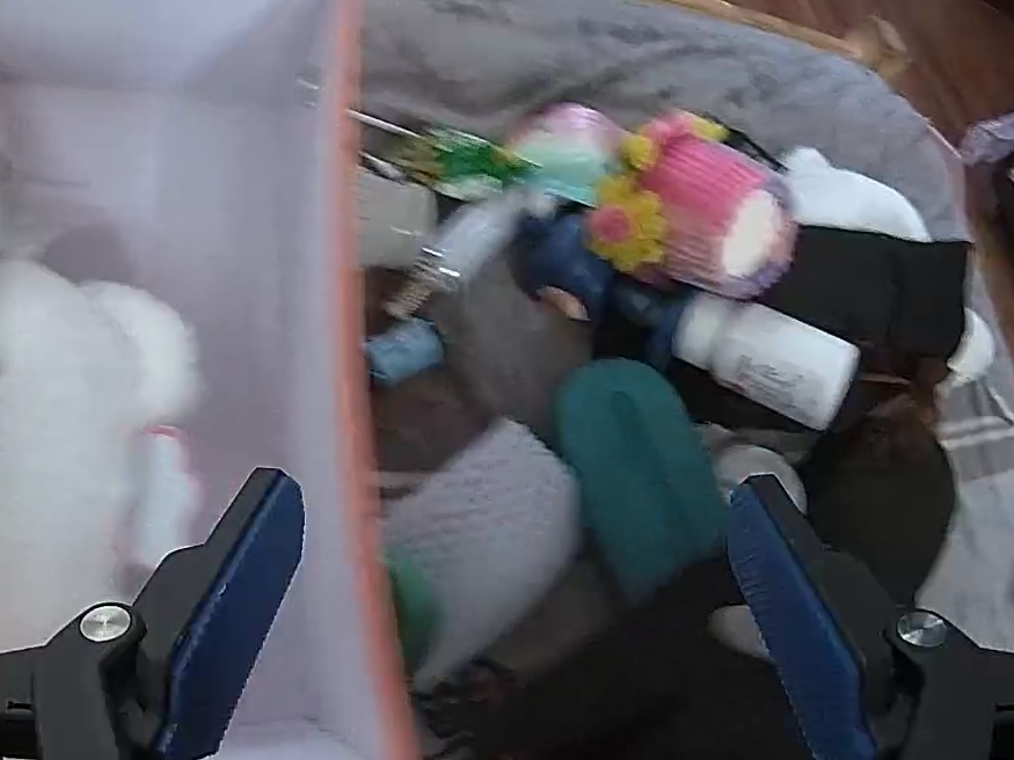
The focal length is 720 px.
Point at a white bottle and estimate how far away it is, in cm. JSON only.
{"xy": [774, 360], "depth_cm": 30.8}
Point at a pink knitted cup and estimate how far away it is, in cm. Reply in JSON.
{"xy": [716, 216], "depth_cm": 30.2}
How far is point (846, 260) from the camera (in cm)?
35.7
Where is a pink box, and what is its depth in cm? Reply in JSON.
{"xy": [345, 227], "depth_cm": 22.0}
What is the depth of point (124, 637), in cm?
6.6
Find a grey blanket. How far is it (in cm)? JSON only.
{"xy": [624, 53], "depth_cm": 47.5}
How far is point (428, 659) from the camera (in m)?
0.275
